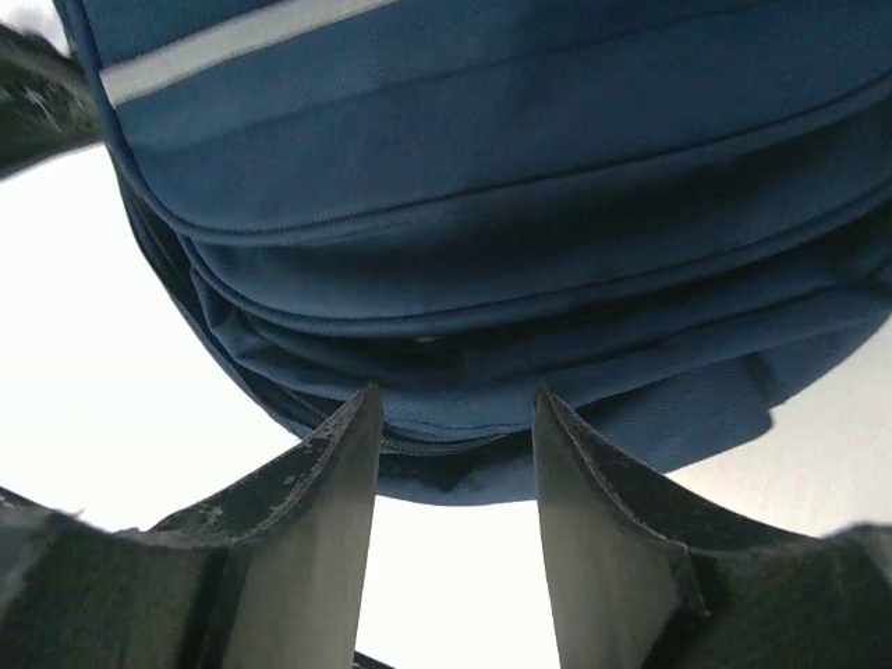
Looking down the gripper's axis, the fingertips are behind the pale grey strip at pixel <229, 34> by 8.4 centimetres.
The approach depth from the fingertips to the bag at pixel <615, 201> is about 3.6 centimetres.
The left/right gap between the gripper fingers and the bag at pixel <615, 201> measures 3.9 centimetres right.
With respect to the fingers, the pale grey strip at pixel <229, 34> is located on the left.
